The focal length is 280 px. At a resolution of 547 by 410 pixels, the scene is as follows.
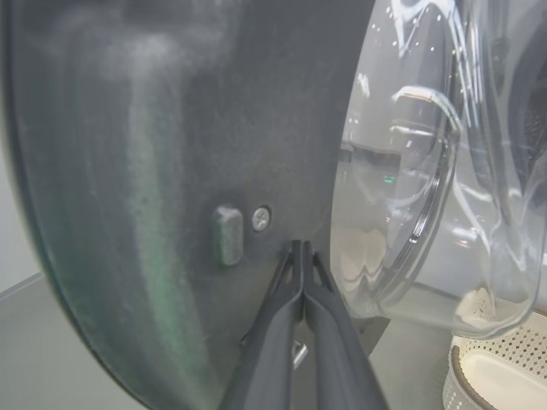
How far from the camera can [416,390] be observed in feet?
1.445

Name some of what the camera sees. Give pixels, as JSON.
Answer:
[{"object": "small screw", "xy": [260, 218]}]

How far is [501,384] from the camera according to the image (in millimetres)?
432

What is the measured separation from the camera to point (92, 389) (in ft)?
1.500

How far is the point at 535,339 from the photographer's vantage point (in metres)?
0.422

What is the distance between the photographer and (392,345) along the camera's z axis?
0.514m
